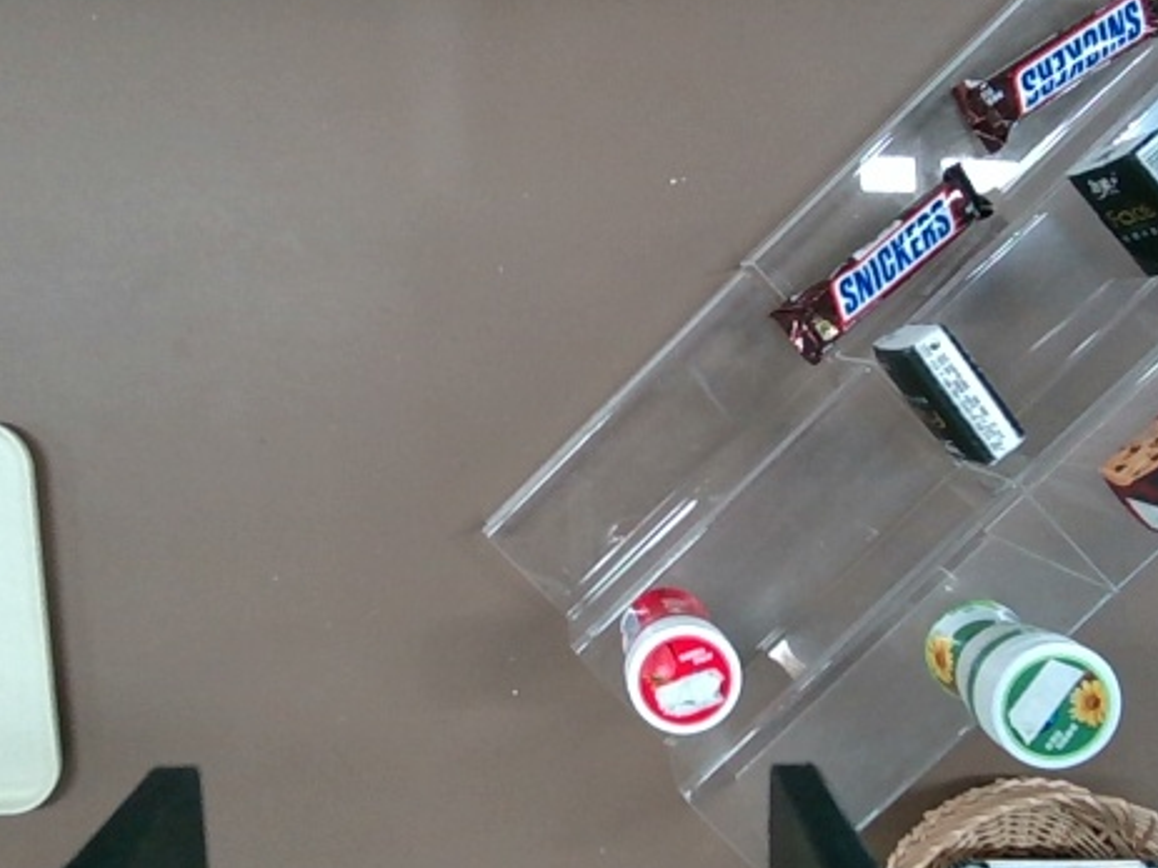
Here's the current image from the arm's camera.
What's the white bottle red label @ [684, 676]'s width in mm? about 49 mm
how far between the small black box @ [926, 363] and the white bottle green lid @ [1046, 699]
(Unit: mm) about 154 mm
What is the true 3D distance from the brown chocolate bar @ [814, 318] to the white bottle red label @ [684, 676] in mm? about 217 mm
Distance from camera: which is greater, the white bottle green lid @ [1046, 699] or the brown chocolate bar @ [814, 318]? the brown chocolate bar
